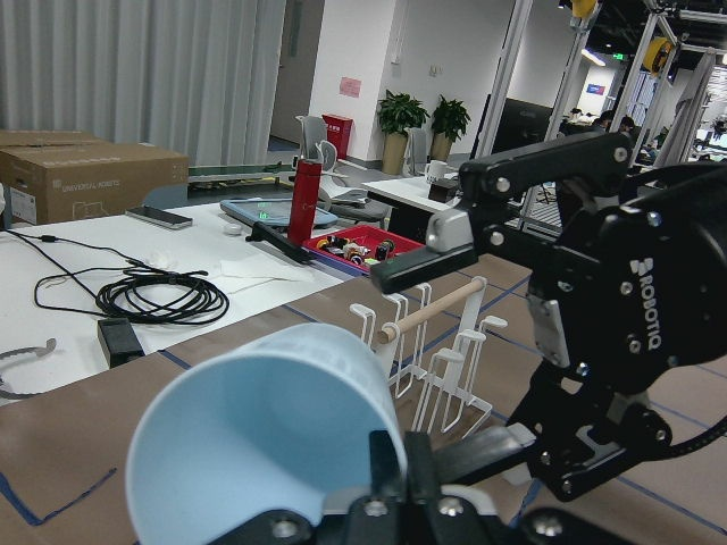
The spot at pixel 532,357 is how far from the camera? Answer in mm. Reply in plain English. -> The camera is separated from the spot at pixel 532,357 by 901 millimetres.
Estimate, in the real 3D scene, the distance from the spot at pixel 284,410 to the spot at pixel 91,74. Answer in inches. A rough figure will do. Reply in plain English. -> Taking depth into account, the spot at pixel 284,410 and the spot at pixel 91,74 are 155 inches apart.
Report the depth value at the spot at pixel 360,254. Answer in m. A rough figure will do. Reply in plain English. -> In this image, the depth of the spot at pixel 360,254 is roughly 1.33 metres.
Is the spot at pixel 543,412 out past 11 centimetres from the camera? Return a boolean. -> True
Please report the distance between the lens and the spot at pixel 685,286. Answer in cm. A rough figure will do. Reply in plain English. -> The spot at pixel 685,286 is at a depth of 20 centimetres.
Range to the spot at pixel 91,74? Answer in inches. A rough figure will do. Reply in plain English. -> The spot at pixel 91,74 is at a depth of 135 inches.
